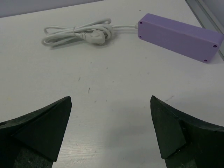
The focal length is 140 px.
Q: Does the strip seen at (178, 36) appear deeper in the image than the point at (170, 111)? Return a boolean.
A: true
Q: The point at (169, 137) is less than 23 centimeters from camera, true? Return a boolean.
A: true
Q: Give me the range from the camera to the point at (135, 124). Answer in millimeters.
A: 226 millimeters
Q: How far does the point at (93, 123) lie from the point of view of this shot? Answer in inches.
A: 9.2 inches
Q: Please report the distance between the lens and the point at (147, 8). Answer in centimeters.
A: 38.9 centimeters
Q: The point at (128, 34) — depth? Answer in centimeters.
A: 34.2 centimeters
